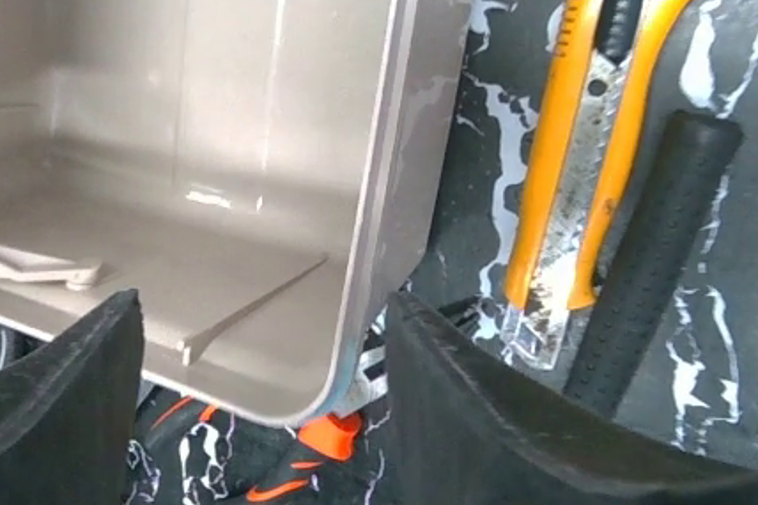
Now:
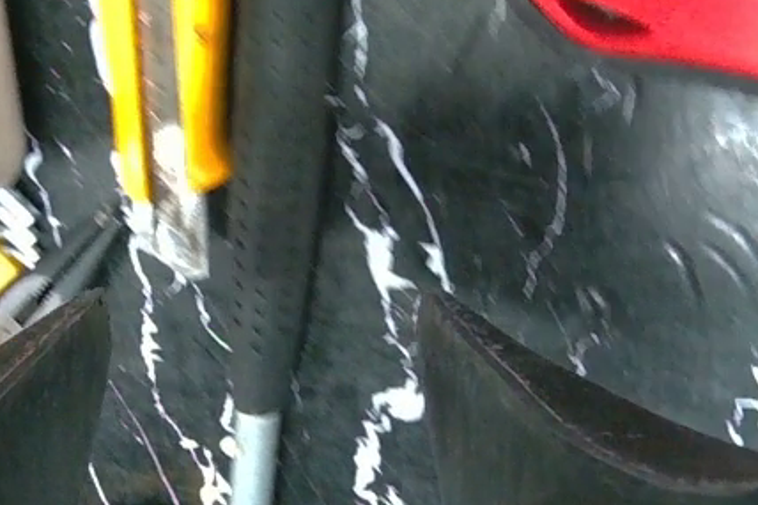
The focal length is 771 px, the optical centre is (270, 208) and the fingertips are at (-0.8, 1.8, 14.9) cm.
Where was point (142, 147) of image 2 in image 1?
[531, 271]
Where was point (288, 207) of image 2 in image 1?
[640, 335]
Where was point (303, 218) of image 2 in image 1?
[642, 344]
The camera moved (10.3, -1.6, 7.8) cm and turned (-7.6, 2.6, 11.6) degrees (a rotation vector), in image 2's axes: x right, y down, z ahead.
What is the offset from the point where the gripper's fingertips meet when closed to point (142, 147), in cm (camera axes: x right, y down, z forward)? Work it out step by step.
In image 1: (531, 271)
Lens distortion: small
Corrected for the turn = (531, 271) rotated by (7.6, -2.6, -11.6) degrees = (490, 119)
Disparity in x = 490 - 142 = 348 px
Pixels from centre = 490 - 270 = 220 px
Depth = (focal length * move right - pixels from centre * move ahead) / disparity = (771 * 10.3 - 220 * 7.8) / 348 = (7941.3 - 1716) / 348 = 6225.3 / 348 = 17.9 cm
Right of the camera = (x - centre x) * depth / focal length = (142 - 270) * 17.9 / 771 = -3.0 cm
Down from the camera = (y - centre y) * depth / focal length = (147 - 208) * 17.9 / 771 = -1.4 cm
From the fingertips = (right, down, depth) - fingertips = (-3.0, -1.4, 17.9) - (-0.8, 1.8, 14.9) = (-2.2, -3.2, 3.0) cm
Between the fingers? no
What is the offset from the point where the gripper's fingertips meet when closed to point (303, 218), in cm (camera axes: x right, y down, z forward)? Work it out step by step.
In image 1: (642, 344)
Lens distortion: small
Corrected for the turn = (642, 344) rotated by (7.6, -2.6, -11.6) degrees = (606, 168)
Disparity in x = 606 - 303 = 303 px
Pixels from centre = 606 - 270 = 336 px
Depth = (focal length * move right - pixels from centre * move ahead) / disparity = (771 * 10.3 - 336 * 7.8) / 303 = (7941.3 - 2620.8) / 303 = 5320.5 / 303 = 17.6 cm
Right of the camera = (x - centre x) * depth / focal length = (303 - 270) * 17.6 / 771 = 0.8 cm
Down from the camera = (y - centre y) * depth / focal length = (218 - 208) * 17.6 / 771 = 0.2 cm
From the fingertips = (right, down, depth) - fingertips = (0.8, 0.2, 17.6) - (-0.8, 1.8, 14.9) = (1.6, -1.6, 2.7) cm
Between the fingers? no
